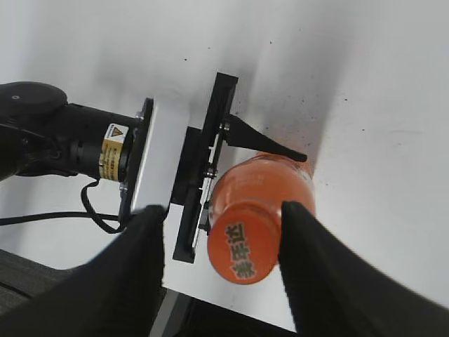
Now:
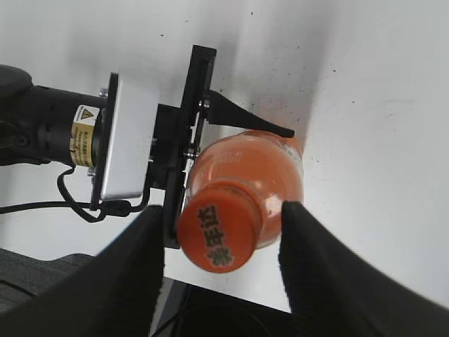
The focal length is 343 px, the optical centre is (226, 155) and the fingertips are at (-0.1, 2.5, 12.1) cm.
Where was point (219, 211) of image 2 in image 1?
[245, 229]
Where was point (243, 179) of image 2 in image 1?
[266, 198]
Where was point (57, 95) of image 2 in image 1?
[91, 113]
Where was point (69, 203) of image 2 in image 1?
[89, 214]
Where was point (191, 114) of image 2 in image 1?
[211, 136]
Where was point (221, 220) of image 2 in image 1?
[247, 236]
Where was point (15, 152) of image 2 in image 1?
[48, 164]
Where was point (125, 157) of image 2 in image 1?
[155, 174]
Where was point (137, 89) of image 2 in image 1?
[170, 114]
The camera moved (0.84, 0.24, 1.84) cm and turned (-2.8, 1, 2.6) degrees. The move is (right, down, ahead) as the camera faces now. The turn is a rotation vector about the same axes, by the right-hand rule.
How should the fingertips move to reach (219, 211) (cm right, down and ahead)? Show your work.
Match in image 1: (245, 229)
Lens distortion: small
With the camera's turn undone = (245, 229) rotated by (2.8, -1, -2.6) degrees = (242, 211)
Disparity in x = 242 - 219 = 23 px
Pixels from centre = 242 - 226 = 16 px
Depth = (focal length × move right - pixels from centre × move ahead) / disparity = (343 × 0.84 - 16 × 1.84) / 23 = (288.12 - 29.44) / 23 = 258.68 / 23 = 11.2 cm
Right of the camera = (x - centre x) × depth / focal length = (219 - 226) × 11.2 / 343 = -0.2 cm
Down from the camera = (y - centre y) × depth / focal length = (211 - 155) × 11.2 / 343 = 1.8 cm
Offset = (right, down, depth) - fingertips = (-0.2, 1.8, 11.2) - (-0.1, 2.5, 12.1) = (-0.1, -0.7, -0.9) cm
Would closing now pinch that exact spot? yes
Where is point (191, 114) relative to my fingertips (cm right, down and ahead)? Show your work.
Match in image 1: (211, 136)
Lens distortion: small, but the point shifts too little to triangulate reliably
Depth by eye ≈ 25.5 cm
Right of the camera = (x - centre x) × depth / focal length = (191 - 226) × 25.5 / 343 = -2.6 cm
Down from the camera = (y - centre y) × depth / focal length = (114 - 155) × 25.5 / 343 = -3.0 cm
Offset = (right, down, depth) - fingertips = (-2.6, -3.0, 25.5) - (-0.1, 2.5, 12.1) = (-2.5, -5.5, 13.4) cm
Would closing now pinch that exact spot? no
